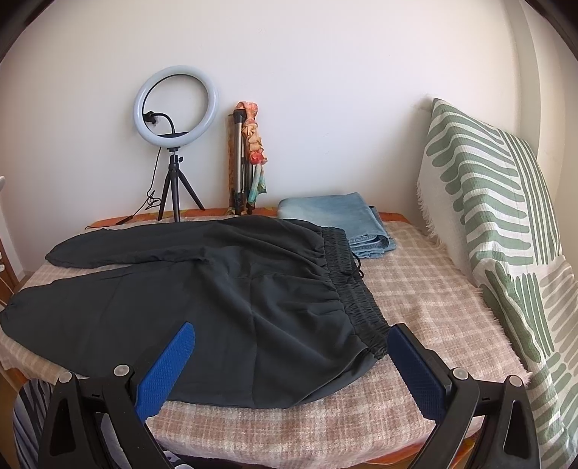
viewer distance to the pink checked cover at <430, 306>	35.5 centimetres
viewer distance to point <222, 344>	27.6 centimetres
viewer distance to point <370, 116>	61.5 centimetres
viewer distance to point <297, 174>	69.6 centimetres
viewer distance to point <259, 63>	52.8 centimetres
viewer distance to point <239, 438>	17.3 centimetres
